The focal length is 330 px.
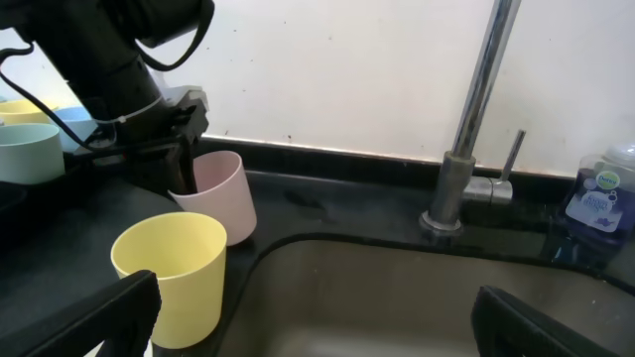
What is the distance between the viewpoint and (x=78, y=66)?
0.22m

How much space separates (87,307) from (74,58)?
0.21 meters

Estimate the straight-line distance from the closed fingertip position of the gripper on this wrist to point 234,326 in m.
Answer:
0.22

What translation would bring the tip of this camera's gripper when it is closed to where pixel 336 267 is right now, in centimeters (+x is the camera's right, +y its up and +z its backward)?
(2.3, -7.7, -30.9)

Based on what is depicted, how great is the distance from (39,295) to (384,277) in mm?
351

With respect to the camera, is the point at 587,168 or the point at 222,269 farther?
the point at 587,168

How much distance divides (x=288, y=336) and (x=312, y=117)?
1.031 feet

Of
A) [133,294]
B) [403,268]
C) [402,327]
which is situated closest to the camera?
[133,294]

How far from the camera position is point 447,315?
0.43 m

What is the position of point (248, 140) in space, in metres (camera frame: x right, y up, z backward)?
(-0.111, 0.068, -0.519)

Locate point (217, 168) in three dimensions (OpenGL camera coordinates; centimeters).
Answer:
(-10.4, 1.5, -33.7)

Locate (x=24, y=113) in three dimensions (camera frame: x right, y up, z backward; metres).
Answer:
(-0.390, 0.092, -0.427)

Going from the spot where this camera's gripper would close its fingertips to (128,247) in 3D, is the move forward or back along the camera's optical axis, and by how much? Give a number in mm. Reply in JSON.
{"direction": "forward", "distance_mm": 134}

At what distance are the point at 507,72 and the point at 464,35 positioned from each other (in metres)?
0.09

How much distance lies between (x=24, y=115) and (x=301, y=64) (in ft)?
1.23

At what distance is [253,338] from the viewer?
0.34 metres

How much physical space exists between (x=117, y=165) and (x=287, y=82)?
0.27 m

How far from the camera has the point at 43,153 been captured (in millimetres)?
360

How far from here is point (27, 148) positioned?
34.6 centimetres

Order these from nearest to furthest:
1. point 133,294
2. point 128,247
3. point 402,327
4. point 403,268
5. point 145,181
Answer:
point 133,294 < point 128,247 < point 145,181 < point 403,268 < point 402,327

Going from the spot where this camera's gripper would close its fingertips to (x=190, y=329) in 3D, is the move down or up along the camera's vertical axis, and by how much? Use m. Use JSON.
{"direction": "down", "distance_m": 0.076}

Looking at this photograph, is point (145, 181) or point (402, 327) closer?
point (145, 181)

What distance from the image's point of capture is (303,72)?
1.549 ft

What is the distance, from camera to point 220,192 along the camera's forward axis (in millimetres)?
293

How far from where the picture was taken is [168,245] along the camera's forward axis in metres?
0.26

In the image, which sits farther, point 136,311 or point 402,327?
point 402,327

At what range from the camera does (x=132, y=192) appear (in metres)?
0.43
